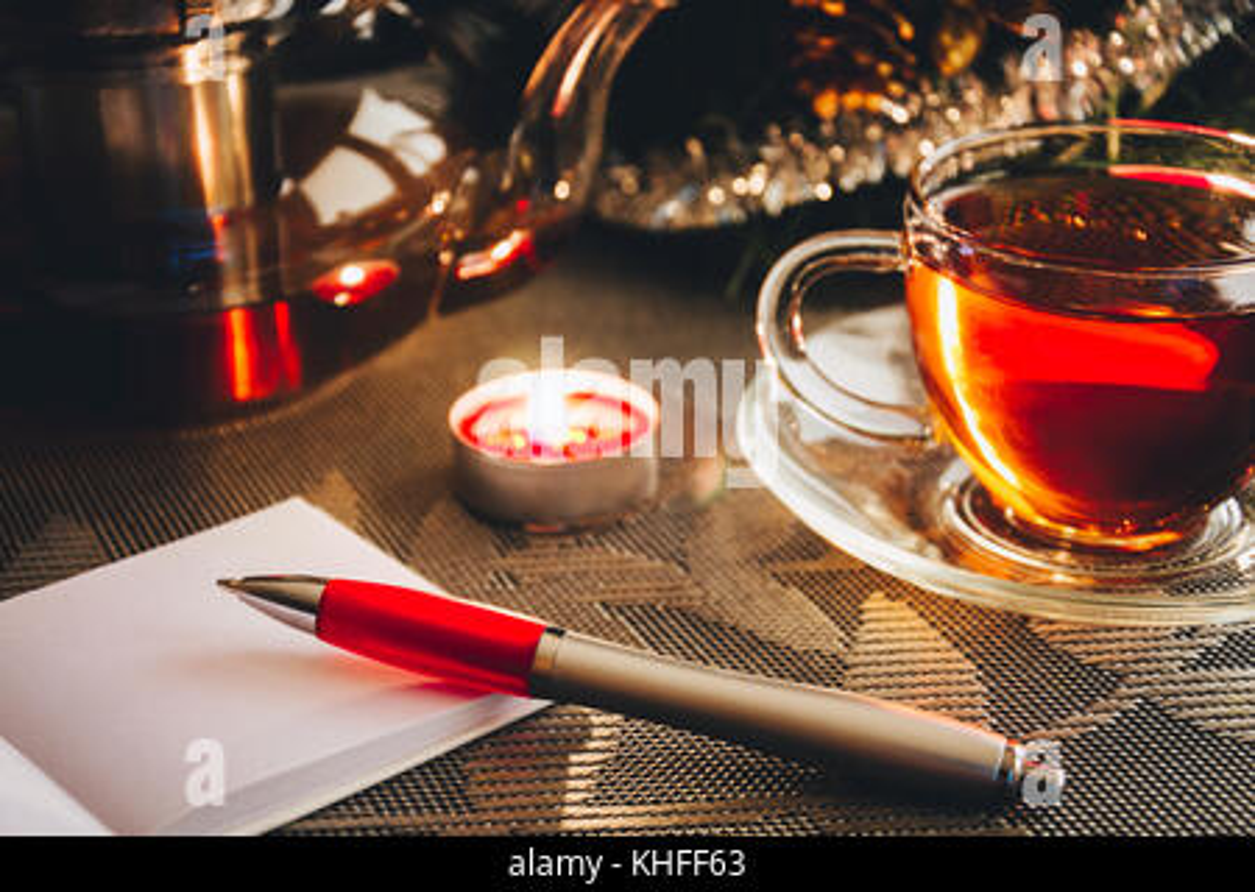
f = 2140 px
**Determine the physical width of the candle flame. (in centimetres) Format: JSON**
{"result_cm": 0.7}

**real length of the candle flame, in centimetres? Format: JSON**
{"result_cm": 1.4}

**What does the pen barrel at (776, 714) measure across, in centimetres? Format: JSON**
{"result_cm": 1.1}

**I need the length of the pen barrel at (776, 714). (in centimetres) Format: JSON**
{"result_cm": 7.5}

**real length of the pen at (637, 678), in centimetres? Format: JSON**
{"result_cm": 13.2}

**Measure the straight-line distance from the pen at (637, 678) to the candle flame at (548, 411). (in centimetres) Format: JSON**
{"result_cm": 9.7}

